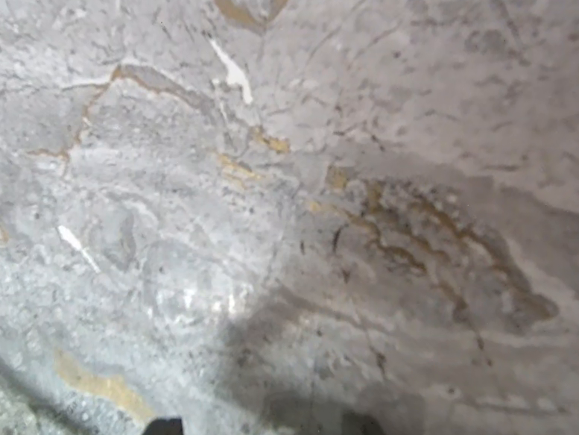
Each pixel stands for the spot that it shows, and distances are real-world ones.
**Question:** how far the point at (x=428, y=163) from the point at (x=277, y=15)
**Answer:** 3.6 cm

**Question:** How far back from the lens is the point at (x=80, y=307)?
**Answer:** 12.1 cm

**Question:** Give me the range from the camera to the point at (x=45, y=198).
**Answer:** 11.6 cm

**Question:** Please report how much more distance separates the camera from the point at (x=325, y=345) than from the point at (x=513, y=54).
**Answer:** 2.5 cm

**Question:** What's the z-distance of the point at (x=428, y=163) from the camera?
**Answer:** 8.5 cm

**Question:** Given 6 cm, is the point at (x=96, y=51) nearer the camera than that? Answer yes or no.
**Answer:** No

**Question:** The point at (x=80, y=307) from the point at (x=513, y=54), distance?
**Answer:** 10.5 cm

**Question:** Where along the depth axis is the point at (x=277, y=15), counting from the camera?
**Answer:** 8.6 cm

